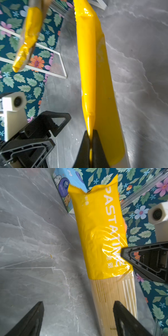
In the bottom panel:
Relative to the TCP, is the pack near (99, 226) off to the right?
Yes

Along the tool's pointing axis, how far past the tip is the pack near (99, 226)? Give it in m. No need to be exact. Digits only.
0.10

